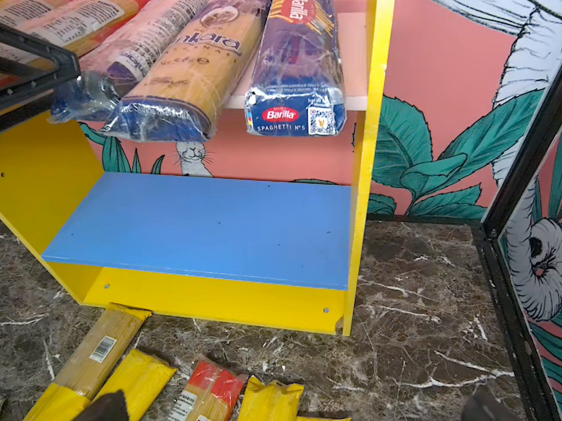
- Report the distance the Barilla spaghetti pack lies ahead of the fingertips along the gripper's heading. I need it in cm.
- 22 centimetres
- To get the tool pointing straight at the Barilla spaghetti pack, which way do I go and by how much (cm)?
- 0 centimetres to the right, 8 centimetres up
